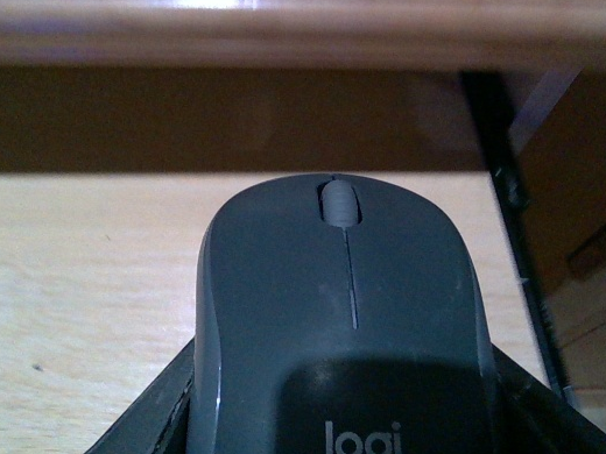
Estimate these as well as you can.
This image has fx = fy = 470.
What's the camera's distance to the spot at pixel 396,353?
Looks like 7.5 cm.
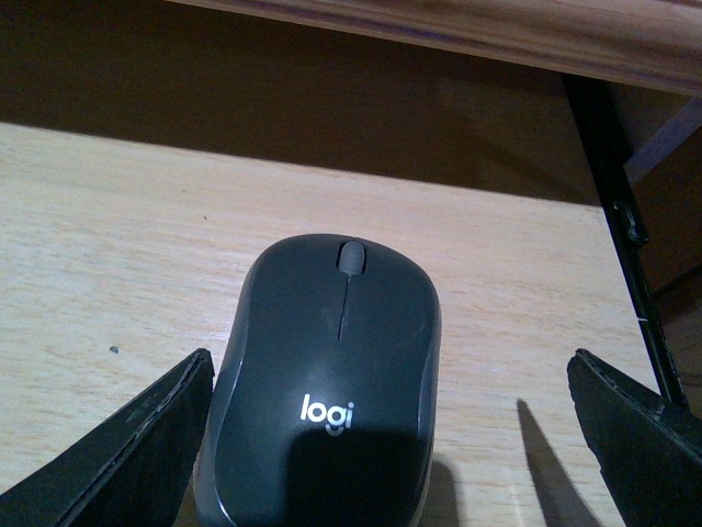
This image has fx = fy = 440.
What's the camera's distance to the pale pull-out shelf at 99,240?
Looks like 14.0 cm.
